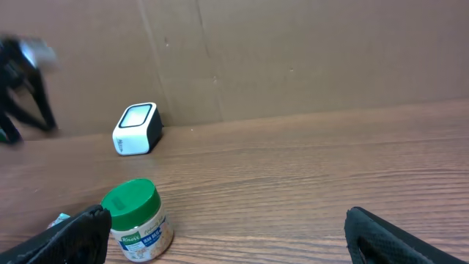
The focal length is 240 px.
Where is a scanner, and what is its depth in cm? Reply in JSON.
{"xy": [137, 128], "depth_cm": 55.2}
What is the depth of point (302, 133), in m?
0.52
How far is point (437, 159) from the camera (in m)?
0.37
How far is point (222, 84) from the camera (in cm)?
61.8
